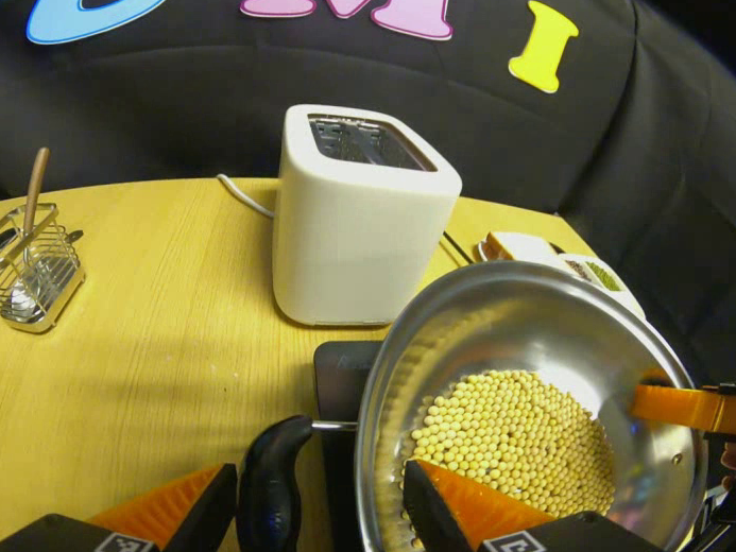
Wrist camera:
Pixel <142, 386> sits 0.218 m from the camera.
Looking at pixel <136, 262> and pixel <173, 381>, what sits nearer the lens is pixel <173, 381>.
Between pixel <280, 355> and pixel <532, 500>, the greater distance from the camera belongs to pixel <280, 355>.
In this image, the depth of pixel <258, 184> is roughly 0.495 m.
